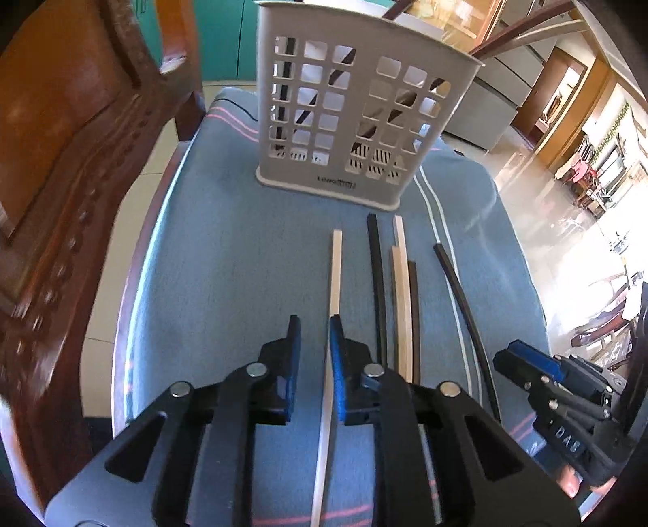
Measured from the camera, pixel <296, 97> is 139 mm away.
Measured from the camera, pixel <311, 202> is 210 mm away.
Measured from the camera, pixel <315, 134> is 165 mm away.
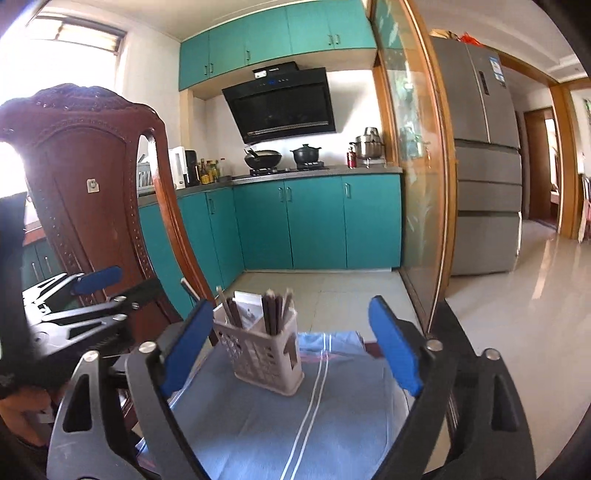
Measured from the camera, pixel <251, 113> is 1791 mm away.
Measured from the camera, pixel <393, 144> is 1611 mm away.
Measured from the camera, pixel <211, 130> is 2113 mm away.
